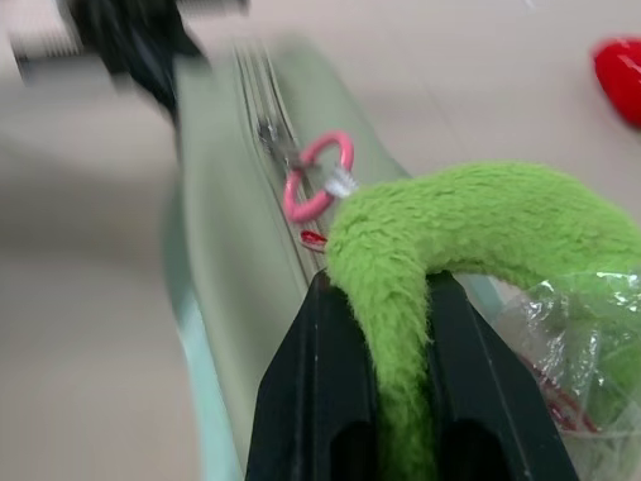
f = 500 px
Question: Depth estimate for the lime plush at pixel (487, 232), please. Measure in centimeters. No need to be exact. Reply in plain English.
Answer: The z-distance from the camera to the lime plush at pixel (487, 232) is 9 centimeters.

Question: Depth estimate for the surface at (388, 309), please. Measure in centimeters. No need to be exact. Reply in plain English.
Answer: The z-distance from the camera to the surface at (388, 309) is 7 centimeters.

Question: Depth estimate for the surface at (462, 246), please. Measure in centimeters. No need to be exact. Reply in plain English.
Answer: The z-distance from the camera to the surface at (462, 246) is 9 centimeters.

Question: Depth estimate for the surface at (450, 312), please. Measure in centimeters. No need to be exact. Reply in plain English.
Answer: The z-distance from the camera to the surface at (450, 312) is 7 centimeters.

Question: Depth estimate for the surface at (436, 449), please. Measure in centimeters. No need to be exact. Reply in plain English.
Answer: The z-distance from the camera to the surface at (436, 449) is 6 centimeters.

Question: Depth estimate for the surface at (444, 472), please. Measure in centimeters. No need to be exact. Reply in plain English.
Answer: The z-distance from the camera to the surface at (444, 472) is 6 centimeters.

